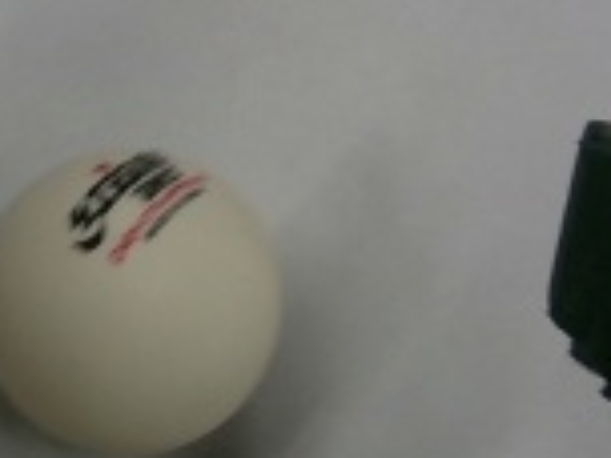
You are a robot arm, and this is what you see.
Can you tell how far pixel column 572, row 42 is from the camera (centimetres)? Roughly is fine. It's about 18 centimetres away.
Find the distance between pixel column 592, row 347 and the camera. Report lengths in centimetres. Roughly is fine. I'd estimate 10 centimetres.
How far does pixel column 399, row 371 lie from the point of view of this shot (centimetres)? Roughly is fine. About 15 centimetres from the camera.
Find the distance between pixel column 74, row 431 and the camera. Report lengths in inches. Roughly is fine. 4 inches.
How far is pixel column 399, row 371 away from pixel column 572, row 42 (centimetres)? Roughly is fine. They're about 8 centimetres apart.
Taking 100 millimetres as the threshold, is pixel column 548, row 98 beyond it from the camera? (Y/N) Y.
